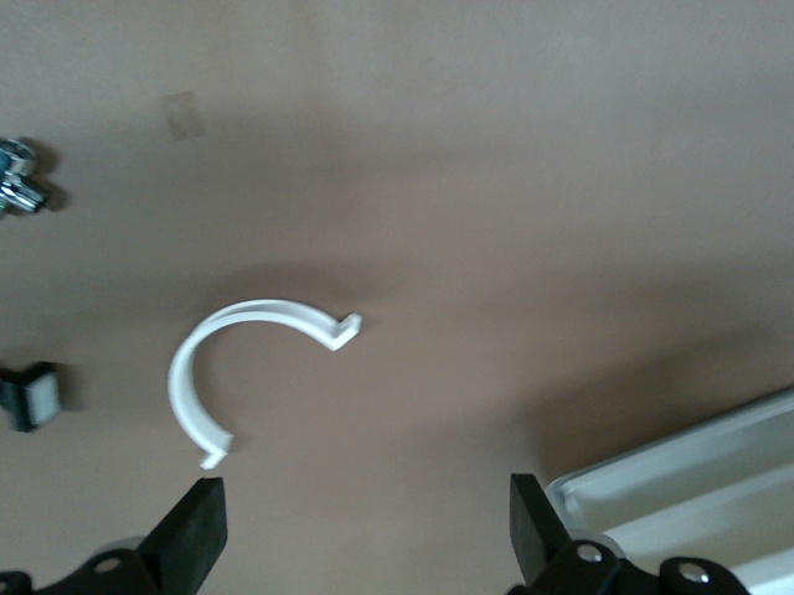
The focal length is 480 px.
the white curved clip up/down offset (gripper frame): Up 2 cm
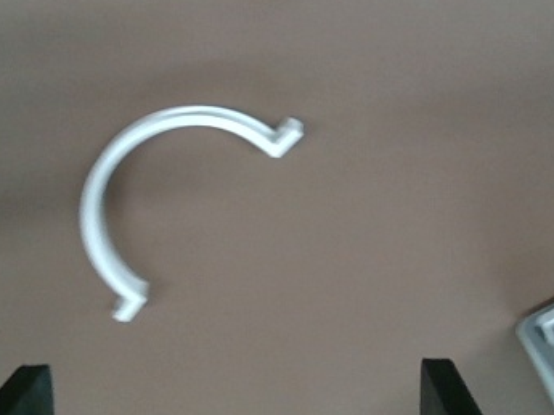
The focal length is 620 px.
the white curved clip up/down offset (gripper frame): Up 4 cm
